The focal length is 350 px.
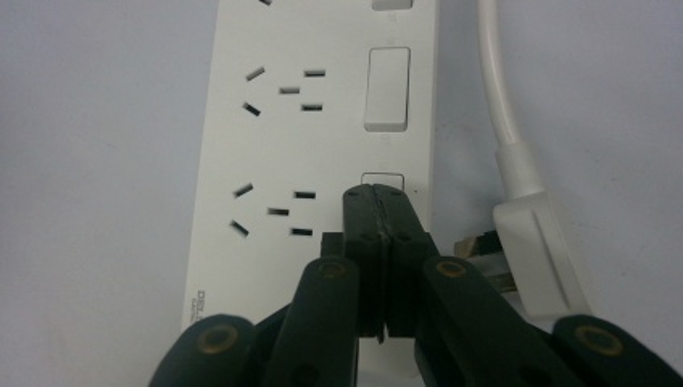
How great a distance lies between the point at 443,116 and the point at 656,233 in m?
0.081

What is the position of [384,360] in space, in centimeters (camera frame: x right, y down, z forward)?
(1.2, 4.4, 9.3)

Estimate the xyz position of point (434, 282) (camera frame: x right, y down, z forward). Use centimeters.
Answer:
(1.8, 1.7, 6.5)

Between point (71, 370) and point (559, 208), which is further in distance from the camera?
point (71, 370)

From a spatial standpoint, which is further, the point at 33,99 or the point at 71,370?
the point at 33,99

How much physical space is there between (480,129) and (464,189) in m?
0.024

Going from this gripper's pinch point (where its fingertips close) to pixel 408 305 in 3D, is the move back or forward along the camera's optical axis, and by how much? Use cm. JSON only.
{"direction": "back", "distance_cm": 3.9}

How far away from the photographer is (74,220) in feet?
0.574

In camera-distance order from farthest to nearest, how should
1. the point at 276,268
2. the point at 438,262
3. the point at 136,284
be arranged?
the point at 136,284 → the point at 276,268 → the point at 438,262

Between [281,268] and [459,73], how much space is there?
0.101m

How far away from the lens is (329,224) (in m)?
0.118

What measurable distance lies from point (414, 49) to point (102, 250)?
0.552ft

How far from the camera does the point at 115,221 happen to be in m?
0.169

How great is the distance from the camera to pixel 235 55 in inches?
5.31

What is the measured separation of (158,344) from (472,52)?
0.600 feet

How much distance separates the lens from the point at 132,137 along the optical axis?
172 millimetres

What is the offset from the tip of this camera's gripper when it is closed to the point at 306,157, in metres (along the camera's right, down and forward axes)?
(-0.021, -0.021, 0.011)

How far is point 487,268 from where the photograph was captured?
0.121 metres

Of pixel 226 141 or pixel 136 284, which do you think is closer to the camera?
pixel 226 141

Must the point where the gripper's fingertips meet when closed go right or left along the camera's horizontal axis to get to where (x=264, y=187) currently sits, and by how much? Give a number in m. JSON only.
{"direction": "left", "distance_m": 0.036}

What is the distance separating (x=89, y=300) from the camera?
0.167 meters

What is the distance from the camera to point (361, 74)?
0.121 metres

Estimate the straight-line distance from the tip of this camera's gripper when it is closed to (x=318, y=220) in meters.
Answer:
0.018

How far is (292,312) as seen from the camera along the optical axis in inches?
2.36

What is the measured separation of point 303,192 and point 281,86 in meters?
0.041

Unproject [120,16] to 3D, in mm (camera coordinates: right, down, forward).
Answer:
(-116, -93, 183)

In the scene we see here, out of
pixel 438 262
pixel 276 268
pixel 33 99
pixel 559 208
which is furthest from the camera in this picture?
pixel 33 99
